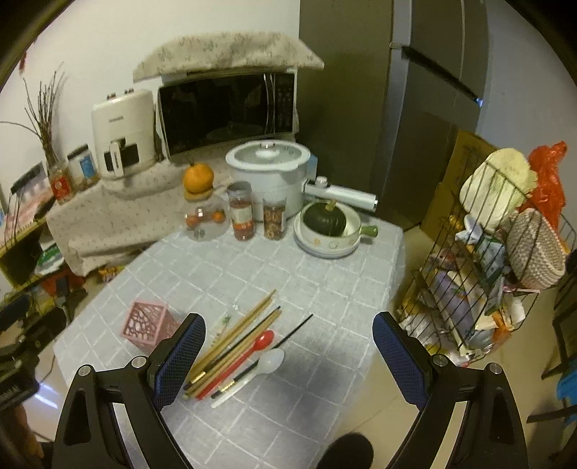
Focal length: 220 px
Question: Using screen coordinates where y increases downward, is the dy needed to move a cursor from the white spoon seen at (x=269, y=362) to the green squash negative or positive? Format: JSON
Answer: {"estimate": "negative"}

Question: If y counts upward from the bottom of the image, does min(y of the white spoon seen at (x=269, y=362), y of the green squash) equal the y of the white spoon seen at (x=269, y=362)? Format: JSON
Answer: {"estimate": "yes"}

